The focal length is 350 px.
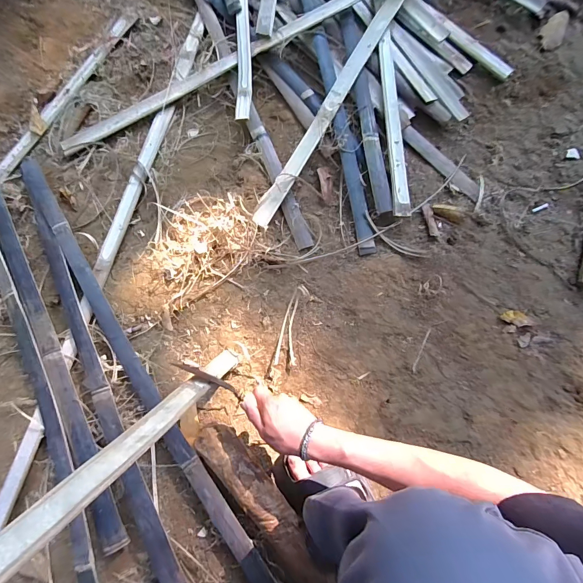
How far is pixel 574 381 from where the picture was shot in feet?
2.27

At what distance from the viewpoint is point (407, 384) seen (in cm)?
66.2

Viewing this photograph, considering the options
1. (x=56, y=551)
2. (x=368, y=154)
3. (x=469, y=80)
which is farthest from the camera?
(x=469, y=80)

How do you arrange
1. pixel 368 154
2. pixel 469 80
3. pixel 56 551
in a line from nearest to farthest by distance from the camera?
pixel 56 551 < pixel 368 154 < pixel 469 80

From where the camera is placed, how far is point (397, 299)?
697 millimetres

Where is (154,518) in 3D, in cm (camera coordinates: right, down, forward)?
(-22.0, 36.4, 51.6)

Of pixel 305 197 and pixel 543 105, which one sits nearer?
pixel 305 197

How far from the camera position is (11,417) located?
0.58 meters

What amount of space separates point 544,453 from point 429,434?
208mm

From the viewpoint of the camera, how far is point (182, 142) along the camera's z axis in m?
0.75

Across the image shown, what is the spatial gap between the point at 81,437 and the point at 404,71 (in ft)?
3.19

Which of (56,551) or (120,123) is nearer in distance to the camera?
(56,551)

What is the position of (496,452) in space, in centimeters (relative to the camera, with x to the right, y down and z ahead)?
(36.2, 29.0, 63.6)

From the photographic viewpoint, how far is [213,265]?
26.17 inches

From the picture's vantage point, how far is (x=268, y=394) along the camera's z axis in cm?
52.4

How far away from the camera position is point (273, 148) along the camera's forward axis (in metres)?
0.76

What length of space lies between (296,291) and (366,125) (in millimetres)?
391

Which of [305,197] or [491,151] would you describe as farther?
[491,151]

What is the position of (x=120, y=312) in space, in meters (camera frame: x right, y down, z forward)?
(-0.331, 0.042, 0.638)

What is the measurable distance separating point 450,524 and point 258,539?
47.6 centimetres

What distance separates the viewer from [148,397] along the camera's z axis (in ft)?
1.90

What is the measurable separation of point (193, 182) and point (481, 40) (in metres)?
0.76

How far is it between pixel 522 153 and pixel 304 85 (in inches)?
19.60
